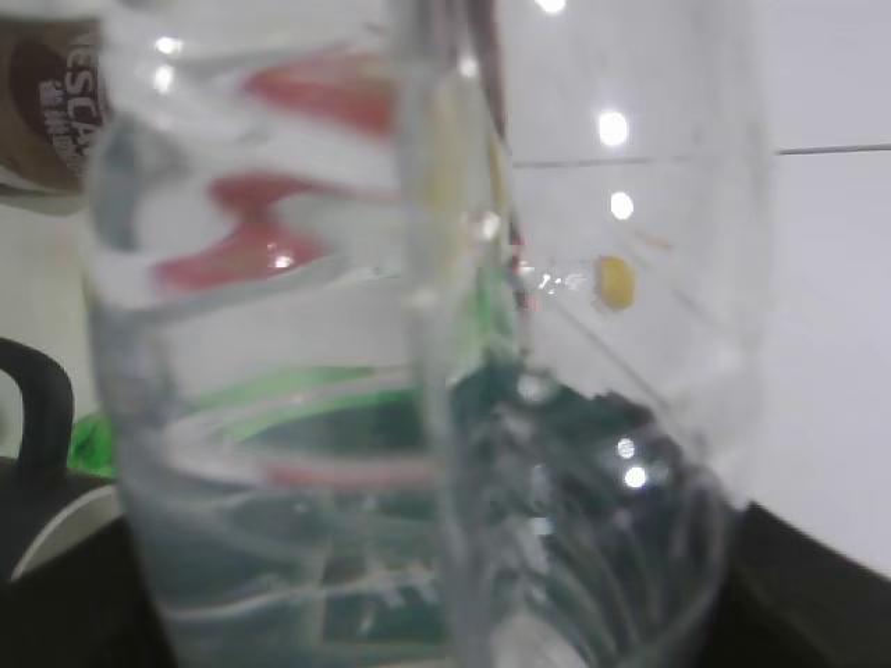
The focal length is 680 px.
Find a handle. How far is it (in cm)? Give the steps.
Position in the image: (45, 386)
Edge pixels: (30, 349), (53, 475)
Size in the image = √((53 − 30)² + (475 − 349)²) = 128 px
Actual size ≈ 3.0 cm
Depth = focal length × actual size ÷ size in the image = 680 × 3.0 ÷ 128 = 15.9 cm
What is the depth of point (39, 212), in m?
0.240
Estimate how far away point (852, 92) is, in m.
0.439
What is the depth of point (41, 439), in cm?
15.6
